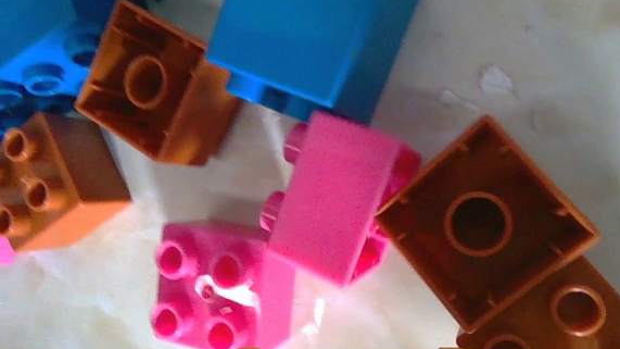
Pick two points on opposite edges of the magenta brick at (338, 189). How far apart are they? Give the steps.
Physical size ≈ 3.1 cm
Edges: (307, 269), (363, 126)
Apparent size = √((363 - 307)² + (269 - 126)²) = 154 px
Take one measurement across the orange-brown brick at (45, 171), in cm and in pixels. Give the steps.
Physical size ≈ 3.9 cm
Edges: (24, 125), (77, 241)
Apparent size = √((77 - 24)² + (241 - 125)²) = 128 px
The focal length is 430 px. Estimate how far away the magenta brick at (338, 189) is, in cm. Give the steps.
Distance from the camera = focal length · physical size / apparent size = 430 · 3.1 / 154 = 8.7 cm
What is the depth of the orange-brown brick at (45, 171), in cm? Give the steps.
Distance from the camera = focal length · physical size / apparent size = 430 · 3.9 / 128 = 13.1 cm
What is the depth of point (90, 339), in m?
0.146
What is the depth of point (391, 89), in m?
0.113
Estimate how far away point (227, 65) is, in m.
0.090
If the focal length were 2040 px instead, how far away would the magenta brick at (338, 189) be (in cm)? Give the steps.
Distance from the camera = focal length · physical size / apparent size = 2040 · 3.1 / 154 = 41.1 cm
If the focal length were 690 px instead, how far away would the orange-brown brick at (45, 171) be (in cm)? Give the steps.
Distance from the camera = focal length · physical size / apparent size = 690 · 3.9 / 128 = 21.0 cm
